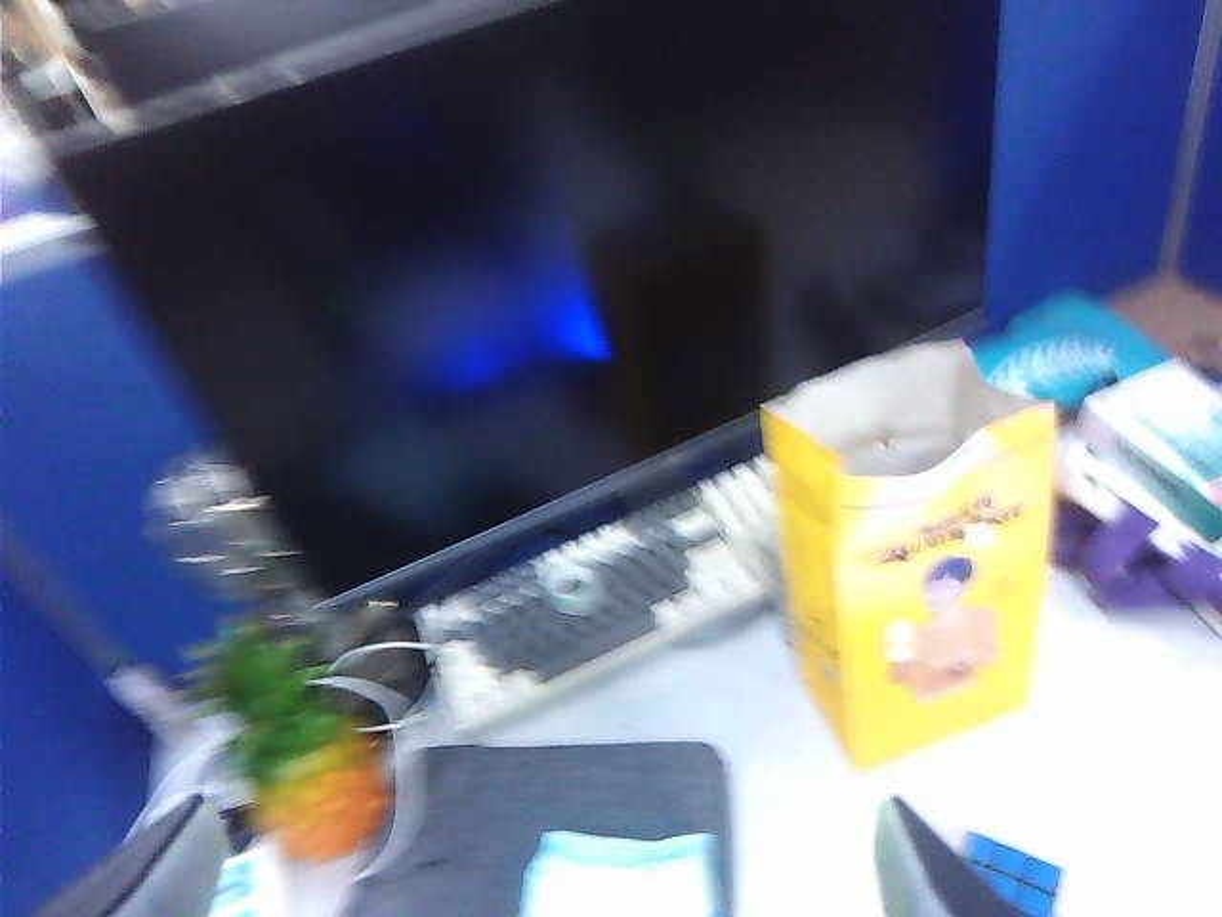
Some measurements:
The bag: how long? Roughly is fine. ~0.29 m
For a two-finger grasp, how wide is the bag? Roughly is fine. ~0.18 m
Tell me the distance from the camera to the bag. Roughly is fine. ~0.53 m
